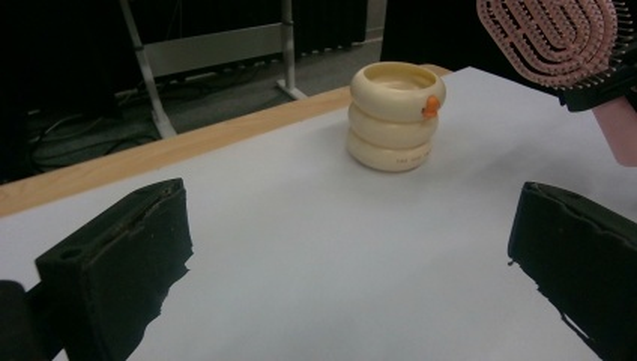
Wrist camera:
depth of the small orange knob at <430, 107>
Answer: 12.6 inches
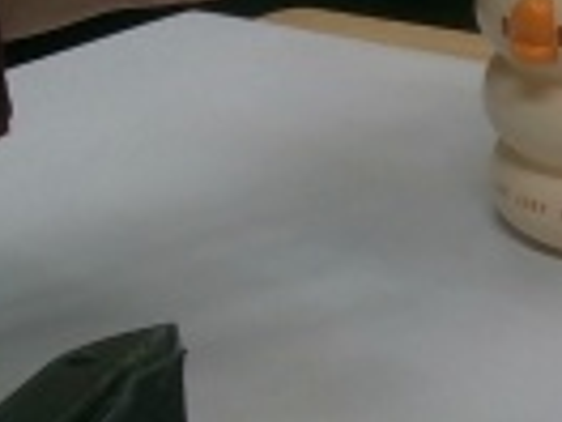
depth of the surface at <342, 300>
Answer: 12.8 inches
